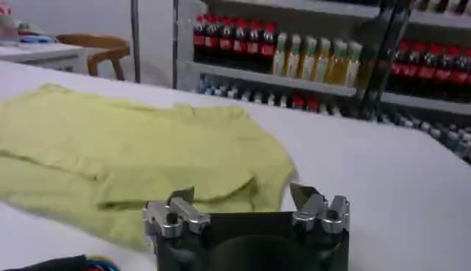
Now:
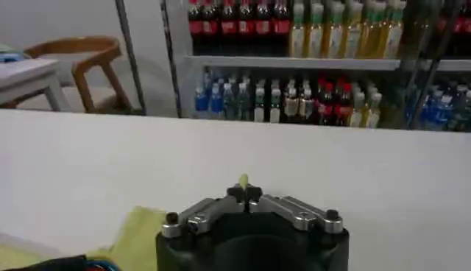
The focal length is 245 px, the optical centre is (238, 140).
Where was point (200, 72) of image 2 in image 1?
[197, 77]
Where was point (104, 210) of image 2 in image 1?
[136, 119]
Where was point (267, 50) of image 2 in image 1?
[254, 67]
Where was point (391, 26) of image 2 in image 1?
[350, 62]
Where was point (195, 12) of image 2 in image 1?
[200, 28]
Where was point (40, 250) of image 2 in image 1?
[104, 127]
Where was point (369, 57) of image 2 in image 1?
[333, 84]
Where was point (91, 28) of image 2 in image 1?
[105, 29]
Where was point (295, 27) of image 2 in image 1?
[278, 52]
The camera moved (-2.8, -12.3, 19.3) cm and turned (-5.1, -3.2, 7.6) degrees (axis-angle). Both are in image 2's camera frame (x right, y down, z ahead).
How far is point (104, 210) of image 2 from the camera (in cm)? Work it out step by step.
In image 1: (136, 119)
Lens distortion: small
Corrected for the turn = (136, 119) rotated by (5.1, 3.2, -7.6) degrees = (148, 110)
Disparity in y = 110 - 210 = -100 px
Pixels from centre = 110 - 140 = -30 px
Depth = (focal length * move down - pixels from centre * move ahead) / disparity = (245 * (-12.3) - (-30) * 19.3) / (-100) = (-3013.5 - (-579)) / (-100) = -2434.5 / (-100) = 24.3 cm
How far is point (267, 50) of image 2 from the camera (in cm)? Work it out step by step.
In image 1: (254, 67)
Lens distortion: small
Corrected for the turn = (254, 67) rotated by (5.1, 3.2, -7.6) degrees = (257, 40)
Disparity in x = 257 - 267 = -10 px
Pixels from centre = 257 - 238 = 19 px
Depth = (focal length * move right - pixels from centre * move ahead) / disparity = (245 * (-2.8) - 19 * 19.3) / (-10) = (-686 - 366.7) / (-10) = -1052.7 / (-10) = 105.3 cm
